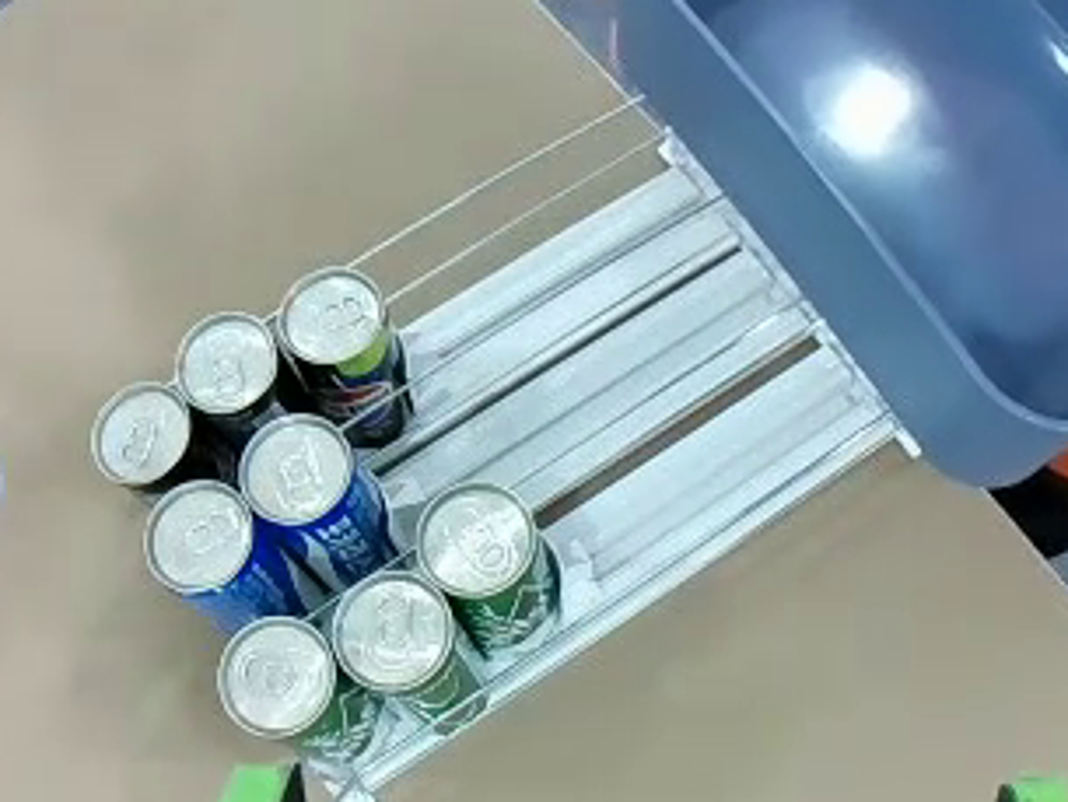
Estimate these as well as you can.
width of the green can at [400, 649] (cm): 4.7
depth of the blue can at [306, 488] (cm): 54.0
